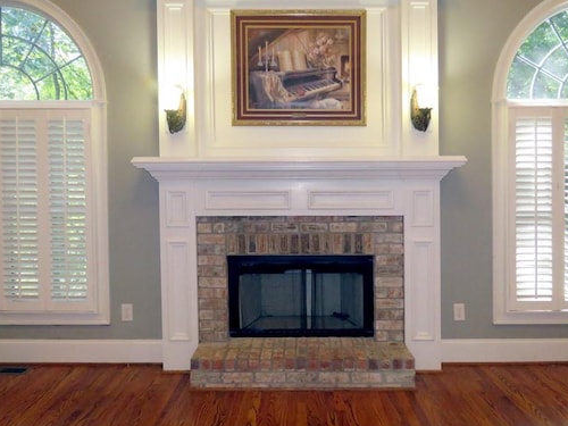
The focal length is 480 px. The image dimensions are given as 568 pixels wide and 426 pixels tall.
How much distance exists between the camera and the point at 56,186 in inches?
132

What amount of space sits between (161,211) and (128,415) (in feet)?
4.18

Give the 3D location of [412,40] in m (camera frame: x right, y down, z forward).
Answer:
(0.87, -1.16, 3.15)

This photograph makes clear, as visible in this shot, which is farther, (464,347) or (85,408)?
(464,347)

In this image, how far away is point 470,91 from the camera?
3284 mm

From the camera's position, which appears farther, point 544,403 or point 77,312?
point 77,312

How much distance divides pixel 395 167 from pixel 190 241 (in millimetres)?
1481

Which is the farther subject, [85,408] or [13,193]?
[13,193]

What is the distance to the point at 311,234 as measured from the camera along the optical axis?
3308 millimetres

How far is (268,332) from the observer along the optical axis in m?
3.43

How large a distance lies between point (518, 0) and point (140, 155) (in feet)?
9.35

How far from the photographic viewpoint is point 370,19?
3261 millimetres

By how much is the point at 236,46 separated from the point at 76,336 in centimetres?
237

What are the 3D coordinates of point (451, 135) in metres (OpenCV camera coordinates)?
(1.18, -0.54, 3.31)

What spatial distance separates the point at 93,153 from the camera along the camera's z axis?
11.0 ft

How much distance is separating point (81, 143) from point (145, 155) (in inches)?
17.9

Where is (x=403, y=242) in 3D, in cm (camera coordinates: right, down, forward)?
(83, 20, 328)

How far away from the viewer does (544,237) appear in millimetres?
3307

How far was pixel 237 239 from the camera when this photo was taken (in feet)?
10.9

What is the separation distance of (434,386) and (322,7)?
2.64 m

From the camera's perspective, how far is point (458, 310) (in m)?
3.39
